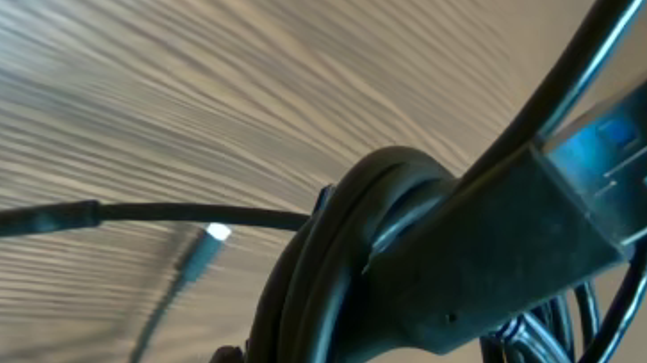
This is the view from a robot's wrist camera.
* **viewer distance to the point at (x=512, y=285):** 8.5 centimeters
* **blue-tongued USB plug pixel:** (x=621, y=184)
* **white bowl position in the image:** not visible
